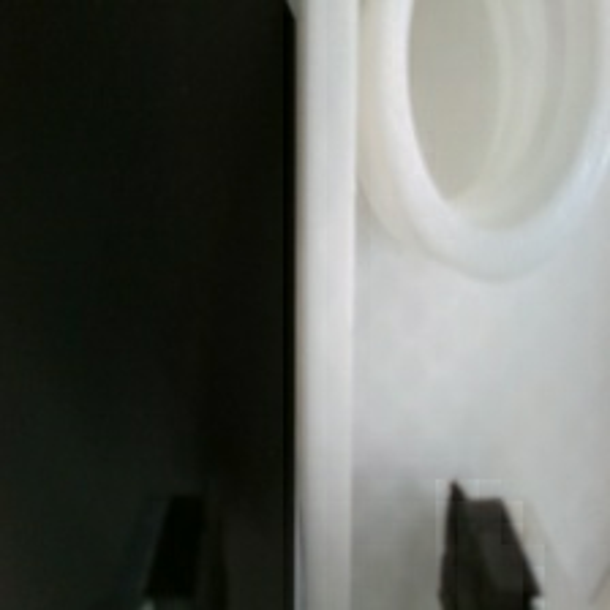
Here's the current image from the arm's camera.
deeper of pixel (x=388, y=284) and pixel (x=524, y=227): pixel (x=388, y=284)
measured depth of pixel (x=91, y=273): 8.8 cm
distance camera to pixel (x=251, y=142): 8.7 cm
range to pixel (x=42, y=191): 8.6 cm
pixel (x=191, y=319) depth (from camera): 9.0 cm
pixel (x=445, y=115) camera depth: 8.6 cm
